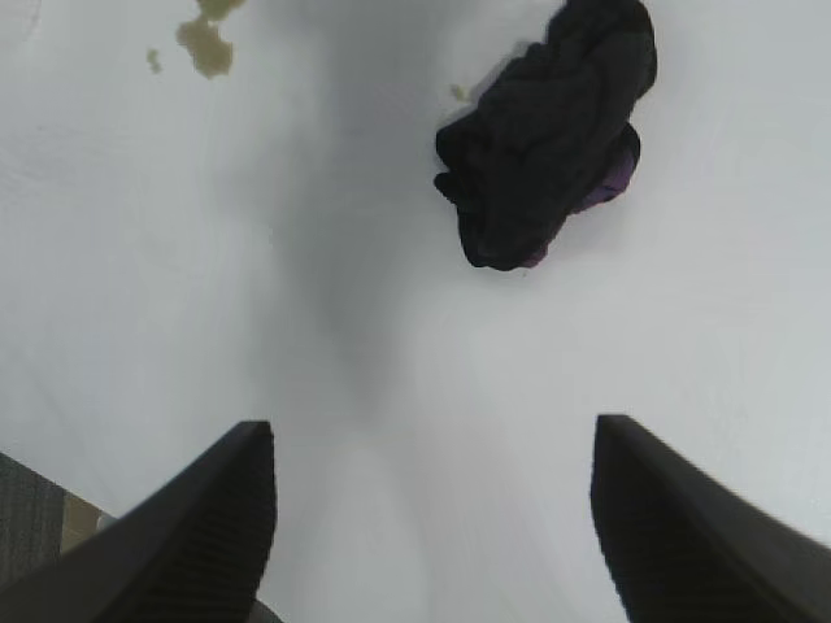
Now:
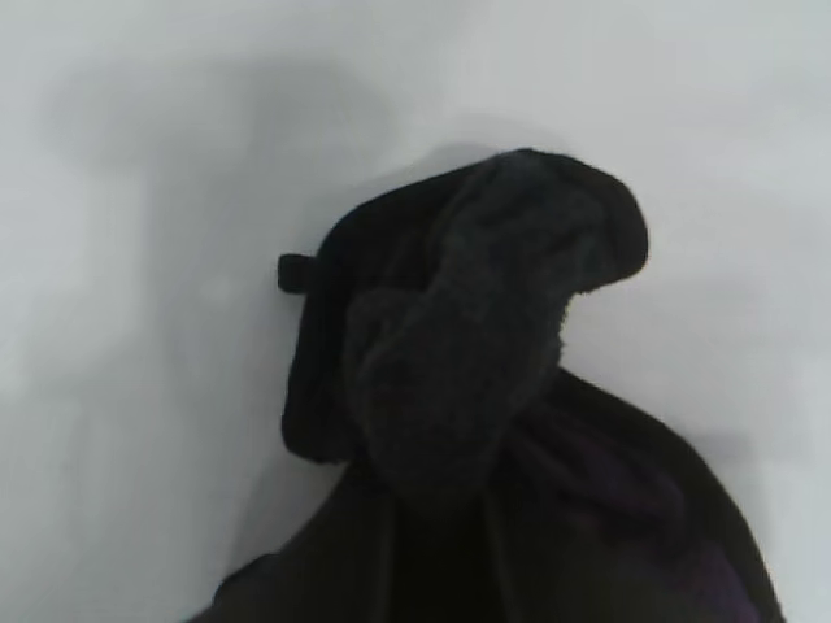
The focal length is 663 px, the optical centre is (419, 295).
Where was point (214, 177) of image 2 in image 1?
out of view
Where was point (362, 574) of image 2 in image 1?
on the gripper
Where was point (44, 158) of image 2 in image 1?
out of view
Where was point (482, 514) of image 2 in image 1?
on the gripper
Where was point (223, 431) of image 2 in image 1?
out of view
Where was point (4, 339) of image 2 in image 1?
out of view
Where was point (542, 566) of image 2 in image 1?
on the gripper
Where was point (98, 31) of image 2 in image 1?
out of view
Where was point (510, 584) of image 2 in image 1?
on the gripper
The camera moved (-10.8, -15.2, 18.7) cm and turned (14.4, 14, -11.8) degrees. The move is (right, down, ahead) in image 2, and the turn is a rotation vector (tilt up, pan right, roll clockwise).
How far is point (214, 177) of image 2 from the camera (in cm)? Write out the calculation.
Match in image 1: out of view, so can't triangulate
Depth ≈ 16.7 cm
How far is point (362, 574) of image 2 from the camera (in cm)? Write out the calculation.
Match in image 1: it moves with the camera, so can't triangulate
Depth ≈ 7.1 cm
